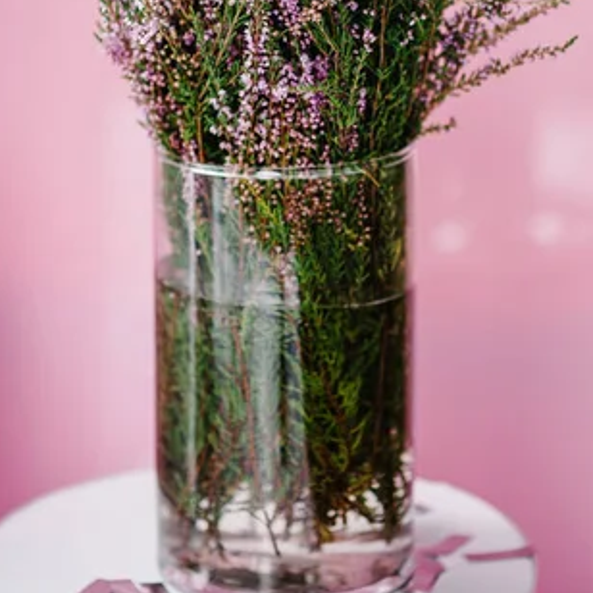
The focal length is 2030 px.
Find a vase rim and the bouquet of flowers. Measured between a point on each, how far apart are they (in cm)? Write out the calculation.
Vase rim: pixel (291, 170), depth ~ 89.5 cm
Bouquet of flowers: pixel (285, 77), depth ~ 89.5 cm
Gap in the image plane ~ 4.1 cm
Depth gap = 89.5 - 89.5 = 0.0 cm
Distance = sqrt(gap in the image plane**2 + depth gap**2) = sqrt(4.1**2 + 0.0**2) = 4.1 cm
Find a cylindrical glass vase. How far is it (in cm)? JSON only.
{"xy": [283, 382], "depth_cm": 90.6}
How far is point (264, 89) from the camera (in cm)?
88.4
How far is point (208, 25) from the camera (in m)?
0.90
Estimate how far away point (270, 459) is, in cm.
90.9
